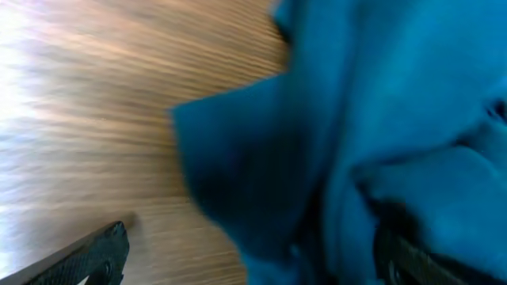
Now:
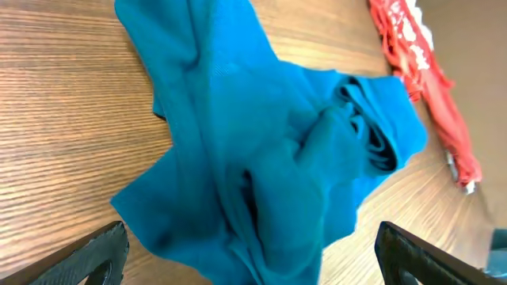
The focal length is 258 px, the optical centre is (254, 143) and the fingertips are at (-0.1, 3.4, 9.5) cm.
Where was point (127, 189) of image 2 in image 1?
[195, 104]
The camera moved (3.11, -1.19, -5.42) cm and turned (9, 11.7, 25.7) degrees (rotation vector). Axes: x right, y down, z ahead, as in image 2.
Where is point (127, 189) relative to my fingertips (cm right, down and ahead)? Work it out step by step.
Match in image 1: (195, 104)
Lens distortion: small
Without the rotation = (195, 104) rotated by (-9, -11.7, -25.7) degrees = (135, 186)
Shift in x = 135 - 127 = 8 px, too small to triangulate
Estimated depth ≈ 15.8 cm
Right of the camera = (x - centre x) × depth / focal length = (127 - 254) × 15.8 / 258 = -7.8 cm
Down from the camera = (y - centre y) × depth / focal length = (189 - 143) × 15.8 / 258 = 2.8 cm
Offset = (right, down, depth) - fingertips = (-7.8, 2.8, 15.8) - (-0.1, 3.4, 9.5) = (-7.7, -0.6, 6.3) cm
Would the fingertips close on that exact spot? no
